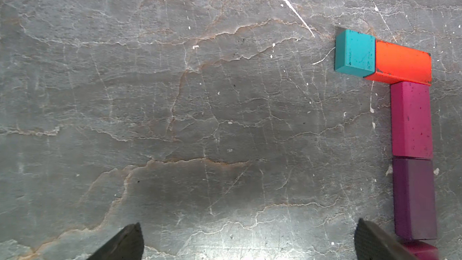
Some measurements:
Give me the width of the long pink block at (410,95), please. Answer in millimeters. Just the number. 32
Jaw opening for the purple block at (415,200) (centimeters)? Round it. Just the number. 3
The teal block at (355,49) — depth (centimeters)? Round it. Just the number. 19
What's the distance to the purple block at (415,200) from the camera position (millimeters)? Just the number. 181
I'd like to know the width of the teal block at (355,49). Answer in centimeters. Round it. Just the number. 3
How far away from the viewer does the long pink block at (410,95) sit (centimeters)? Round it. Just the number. 19
